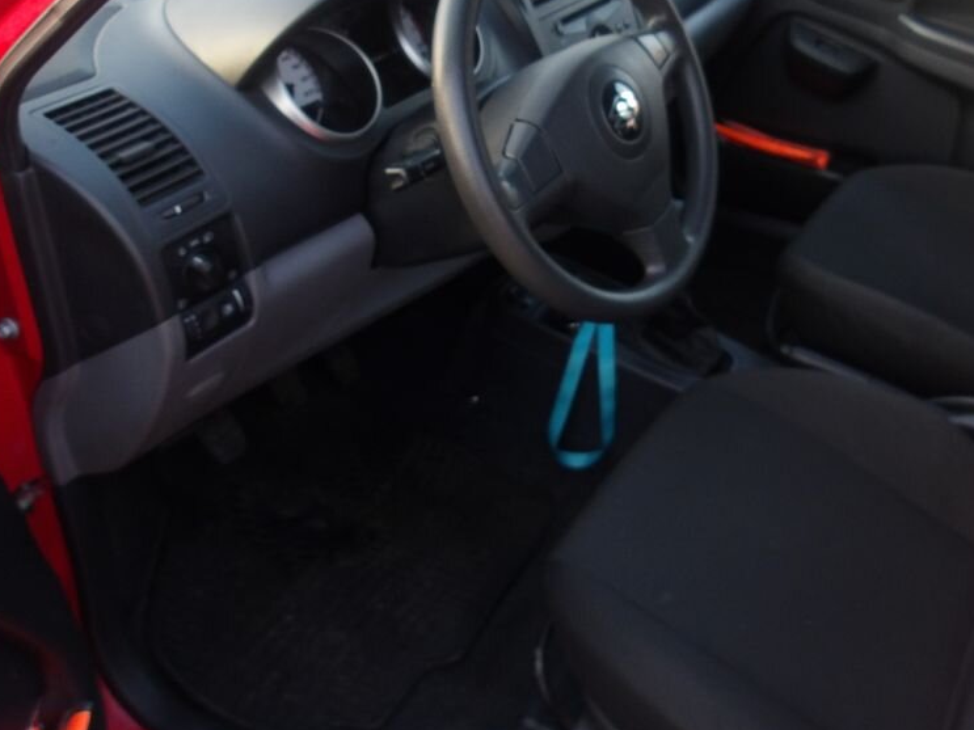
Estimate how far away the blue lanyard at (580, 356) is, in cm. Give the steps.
Endpoints: (589, 322), (578, 471)
Real span ≈ 18.1 cm
Span in the image = √((589 - 578)² + (471 - 322)²) = 149 px
Focal length ≈ 1050 px
Distance = focal length × real span / span in the image = 1050 × 18.1 / 149 = 127.6 cm
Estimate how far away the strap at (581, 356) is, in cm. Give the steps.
Endpoints: (587, 322), (578, 471)
Real span ≈ 18.0 cm
Span in the image = √((587 - 578)² + (471 - 322)²) = 149 px
Distance = focal length × real span / span in the image = 1050 × 18.0 / 149 = 126.8 cm
